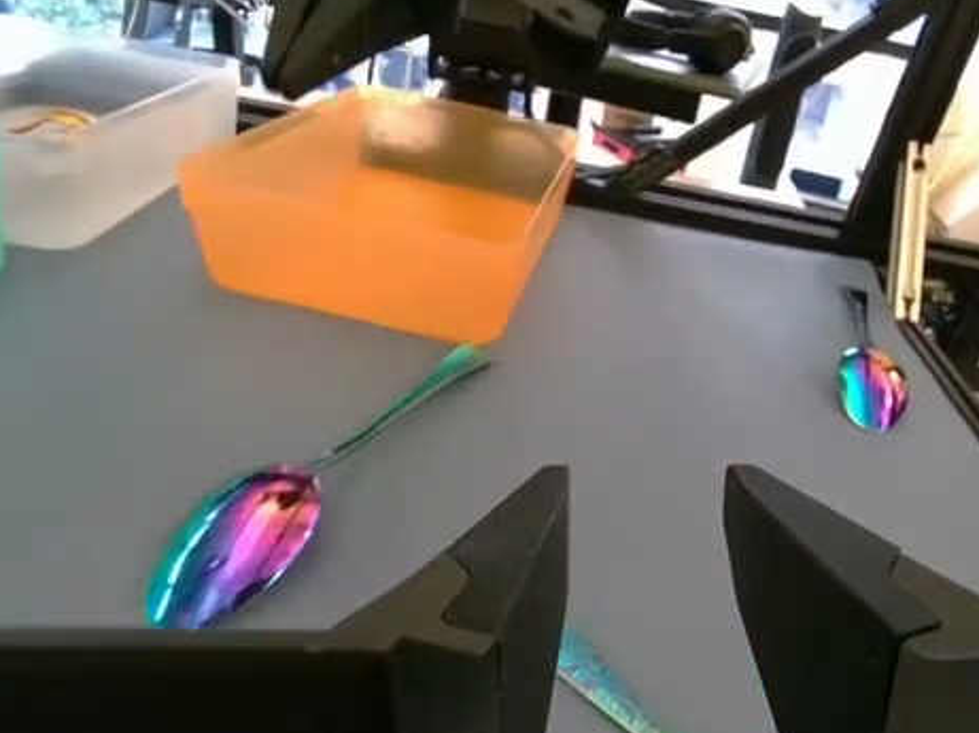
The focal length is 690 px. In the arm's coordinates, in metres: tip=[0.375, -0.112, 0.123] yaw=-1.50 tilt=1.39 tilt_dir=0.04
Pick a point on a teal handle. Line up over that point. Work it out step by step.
Teal handle: pixel (464, 362)
Spot straight below the gripper: below the image
Offset right in the image ≈ -0.050 m
Offset up in the image ≈ 0.233 m
Image right, in the arm's axes = (cos(yaw), sin(yaw)) = (cos(-1.50), sin(-1.50)) = (0.071, -0.997)
Image up, in the arm's axes = (-sin(yaw), cos(yaw)) = (0.997, 0.071)
Move = offset right · image right + offset up · image up = -0.050 · (0.071, -0.997) + 0.233 · (0.997, 0.071) = (0.229, 0.066) m
Target = tip + move = (0.375, -0.112) + (0.229, 0.066) = (0.604, -0.046) m
Distance to move = √(0.229² + 0.066²) = 0.238 m
Lined up before moving (within 0.02 m)? 0.238 ≥ 0.02, so no
